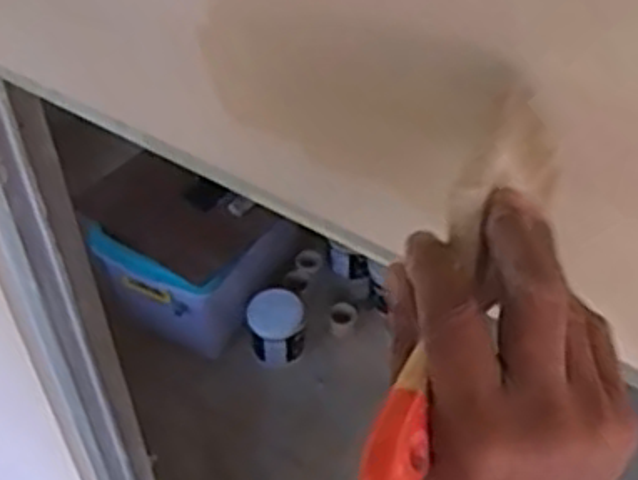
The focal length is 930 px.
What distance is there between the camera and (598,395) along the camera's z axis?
1.117 feet

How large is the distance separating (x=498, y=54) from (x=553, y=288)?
0.453ft

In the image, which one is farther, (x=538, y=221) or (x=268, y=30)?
(x=268, y=30)

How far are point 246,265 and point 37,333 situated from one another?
5.872 feet

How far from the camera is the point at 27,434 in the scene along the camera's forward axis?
2114 millimetres

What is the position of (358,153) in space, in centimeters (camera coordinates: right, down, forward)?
(2.4, -5.2, 56.1)

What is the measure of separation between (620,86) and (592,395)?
0.476 feet

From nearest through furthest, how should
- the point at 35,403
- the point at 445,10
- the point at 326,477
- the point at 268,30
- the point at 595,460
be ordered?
the point at 595,460 → the point at 445,10 → the point at 268,30 → the point at 35,403 → the point at 326,477

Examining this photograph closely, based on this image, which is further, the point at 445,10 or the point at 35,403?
the point at 35,403

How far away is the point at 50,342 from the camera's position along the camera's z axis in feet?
3.703

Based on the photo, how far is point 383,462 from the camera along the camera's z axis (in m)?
0.319

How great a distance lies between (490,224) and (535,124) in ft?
0.248

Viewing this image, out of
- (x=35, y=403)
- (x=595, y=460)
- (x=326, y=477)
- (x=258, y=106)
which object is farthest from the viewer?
(x=326, y=477)

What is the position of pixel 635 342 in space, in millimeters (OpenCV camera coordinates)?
(168, 54, 506)

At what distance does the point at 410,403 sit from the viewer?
328 millimetres

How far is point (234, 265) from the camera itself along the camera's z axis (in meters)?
2.844

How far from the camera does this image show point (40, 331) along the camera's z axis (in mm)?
1118

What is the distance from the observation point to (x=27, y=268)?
3.372 ft

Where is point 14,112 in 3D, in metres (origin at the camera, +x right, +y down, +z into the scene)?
(-0.304, -0.126, 0.915)

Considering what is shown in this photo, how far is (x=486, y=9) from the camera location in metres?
0.425

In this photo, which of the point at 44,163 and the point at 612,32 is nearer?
the point at 612,32

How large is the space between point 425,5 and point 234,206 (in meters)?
2.380
